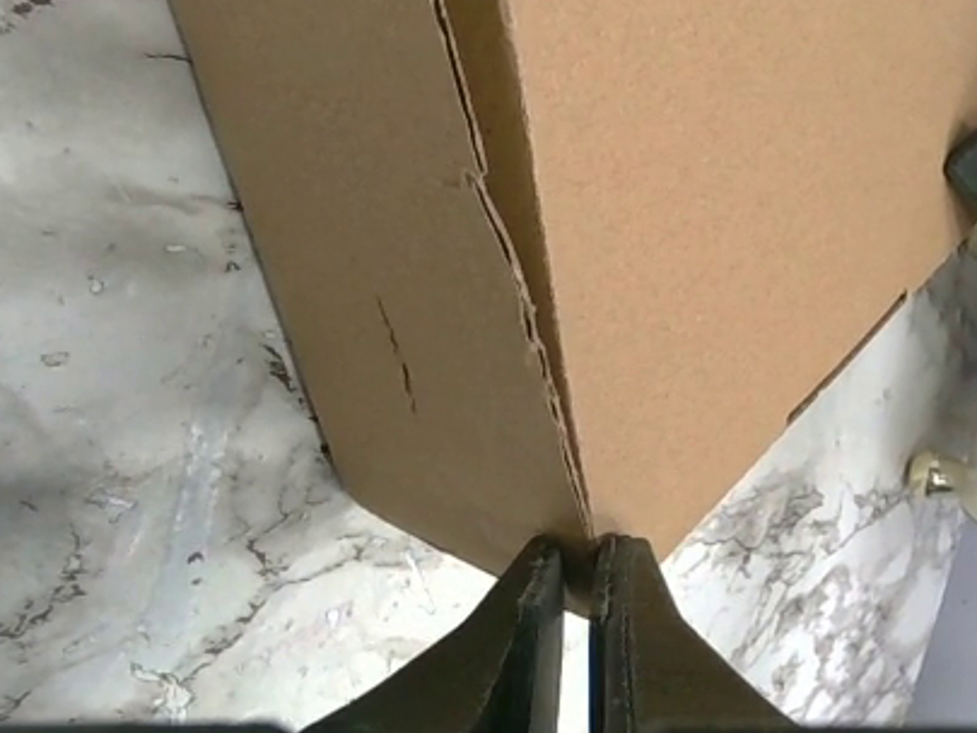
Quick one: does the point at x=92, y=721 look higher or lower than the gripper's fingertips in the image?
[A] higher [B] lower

B

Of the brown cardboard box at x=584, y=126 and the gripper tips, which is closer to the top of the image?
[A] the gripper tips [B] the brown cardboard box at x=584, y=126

B

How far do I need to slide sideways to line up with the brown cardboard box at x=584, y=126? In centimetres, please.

Right by 0.2 centimeters.

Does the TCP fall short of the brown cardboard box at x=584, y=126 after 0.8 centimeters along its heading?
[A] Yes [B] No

A

